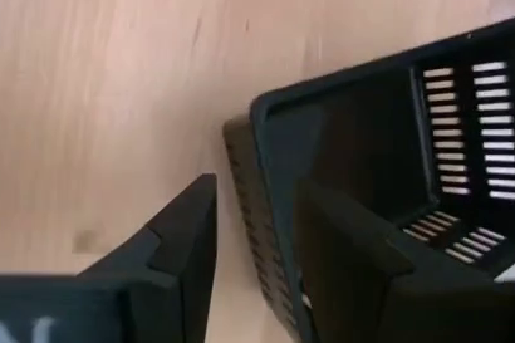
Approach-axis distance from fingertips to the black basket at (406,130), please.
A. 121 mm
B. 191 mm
A.
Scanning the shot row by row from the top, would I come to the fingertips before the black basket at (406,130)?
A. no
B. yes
A.
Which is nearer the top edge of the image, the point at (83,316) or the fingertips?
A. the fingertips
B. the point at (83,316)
A.
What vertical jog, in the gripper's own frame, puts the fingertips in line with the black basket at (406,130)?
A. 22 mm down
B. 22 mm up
A.
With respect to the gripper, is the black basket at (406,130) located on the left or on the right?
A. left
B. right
B.
